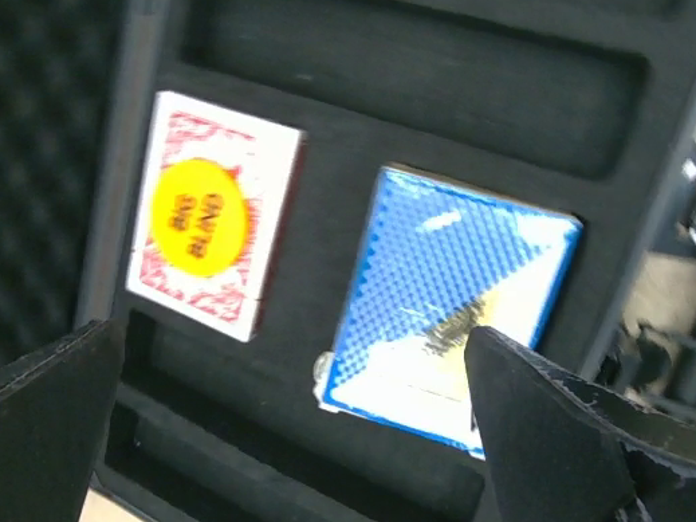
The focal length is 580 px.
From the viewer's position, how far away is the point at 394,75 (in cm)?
23.0

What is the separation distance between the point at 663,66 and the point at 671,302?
0.338 ft

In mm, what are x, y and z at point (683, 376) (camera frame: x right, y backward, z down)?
(126, -224, 43)

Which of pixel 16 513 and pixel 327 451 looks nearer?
pixel 16 513

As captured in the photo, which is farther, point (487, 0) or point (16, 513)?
point (487, 0)

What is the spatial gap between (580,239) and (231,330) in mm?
141

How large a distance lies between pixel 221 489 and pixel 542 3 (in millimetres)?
265

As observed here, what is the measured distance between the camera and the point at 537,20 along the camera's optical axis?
7.56 inches

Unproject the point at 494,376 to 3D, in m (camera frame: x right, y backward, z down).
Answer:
(0.031, -0.127, 0.025)

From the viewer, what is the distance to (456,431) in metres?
0.216

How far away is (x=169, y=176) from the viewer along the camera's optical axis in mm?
240

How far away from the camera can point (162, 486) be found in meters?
0.297

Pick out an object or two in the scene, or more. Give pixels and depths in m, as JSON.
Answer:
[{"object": "red deck", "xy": [216, 215], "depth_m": 0.234}]

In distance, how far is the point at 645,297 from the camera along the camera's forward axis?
0.242 m

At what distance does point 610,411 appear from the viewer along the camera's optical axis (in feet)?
0.299

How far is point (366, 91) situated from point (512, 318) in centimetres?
10.6

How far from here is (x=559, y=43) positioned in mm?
194

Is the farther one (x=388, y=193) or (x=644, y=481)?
(x=388, y=193)
